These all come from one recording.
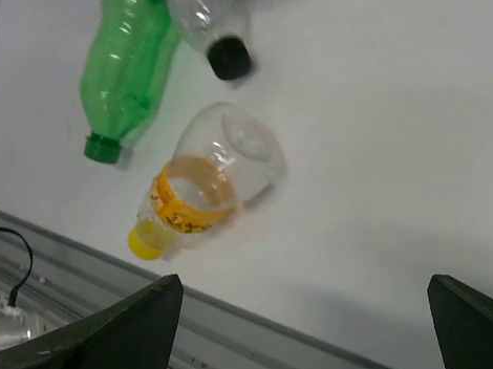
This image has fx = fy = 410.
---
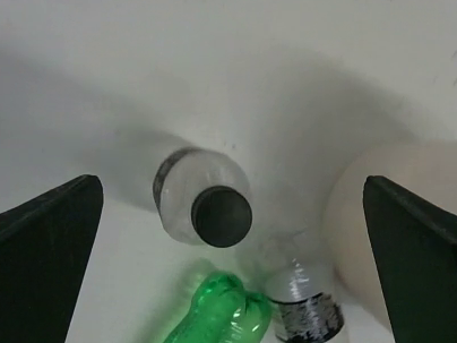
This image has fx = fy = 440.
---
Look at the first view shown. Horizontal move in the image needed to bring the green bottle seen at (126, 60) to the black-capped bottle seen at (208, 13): right.
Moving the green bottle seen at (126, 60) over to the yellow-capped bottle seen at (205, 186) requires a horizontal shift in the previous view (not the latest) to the right.
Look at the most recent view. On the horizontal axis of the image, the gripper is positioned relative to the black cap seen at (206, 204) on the right.
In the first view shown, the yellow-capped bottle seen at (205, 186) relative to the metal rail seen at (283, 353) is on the left.
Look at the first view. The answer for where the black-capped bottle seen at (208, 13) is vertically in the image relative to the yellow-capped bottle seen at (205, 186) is up.
